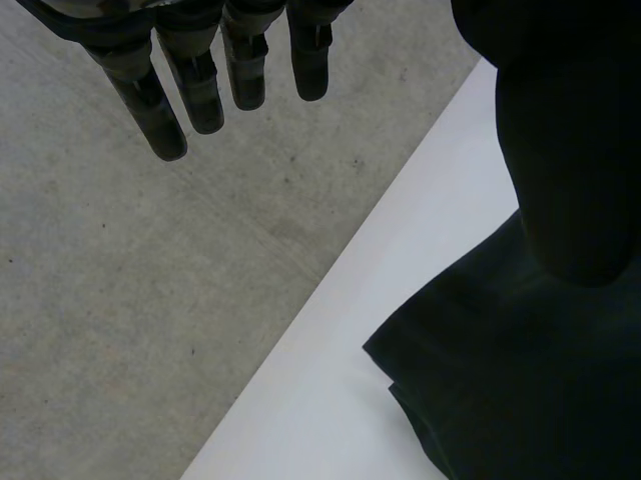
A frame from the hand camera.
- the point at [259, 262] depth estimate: 64.2 cm.
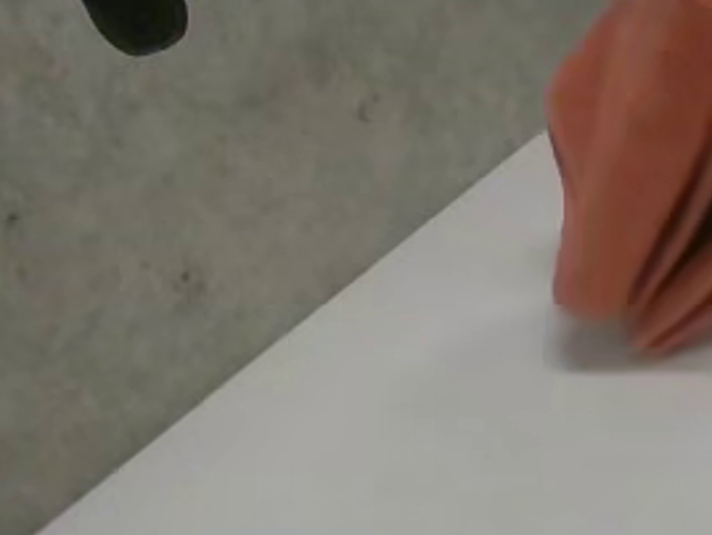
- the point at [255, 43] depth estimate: 78.0 cm.
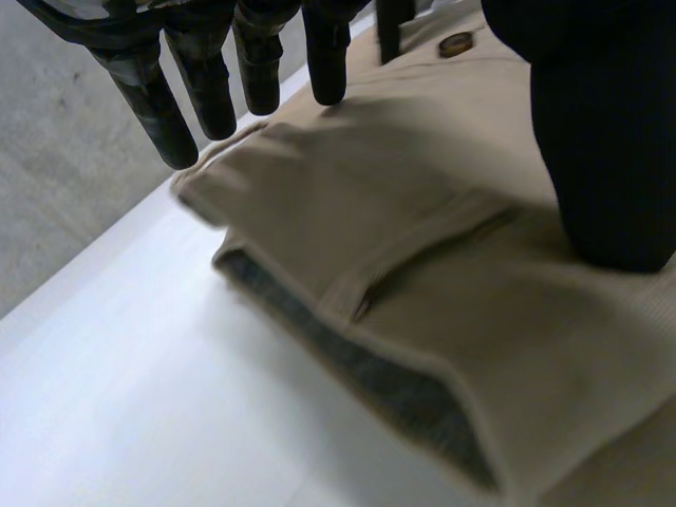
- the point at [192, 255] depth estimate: 30.7 cm.
